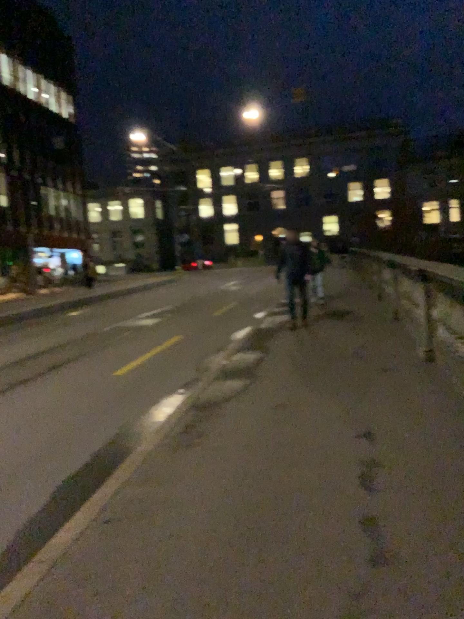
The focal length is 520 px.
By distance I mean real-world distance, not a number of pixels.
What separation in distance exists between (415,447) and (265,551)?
150 cm

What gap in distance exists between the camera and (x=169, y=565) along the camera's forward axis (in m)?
2.56

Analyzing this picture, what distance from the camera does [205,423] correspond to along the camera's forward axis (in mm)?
4723

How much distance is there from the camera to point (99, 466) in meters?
4.09

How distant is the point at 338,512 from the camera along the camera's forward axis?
9.38ft

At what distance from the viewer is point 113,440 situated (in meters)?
4.70

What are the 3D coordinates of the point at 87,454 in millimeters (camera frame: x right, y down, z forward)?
(-1227, 1294, 4422)

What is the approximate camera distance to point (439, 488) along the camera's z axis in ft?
9.77

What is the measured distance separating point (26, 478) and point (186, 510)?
162 cm

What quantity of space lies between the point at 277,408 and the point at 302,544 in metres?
2.30

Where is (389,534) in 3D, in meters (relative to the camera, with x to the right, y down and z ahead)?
(0.79, 1.16, 2.59)

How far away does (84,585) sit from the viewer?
2482 millimetres

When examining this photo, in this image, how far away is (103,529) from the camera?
299 cm

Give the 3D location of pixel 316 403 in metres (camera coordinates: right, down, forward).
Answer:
(0.81, 0.95, 4.89)

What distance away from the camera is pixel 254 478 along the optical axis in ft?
11.2
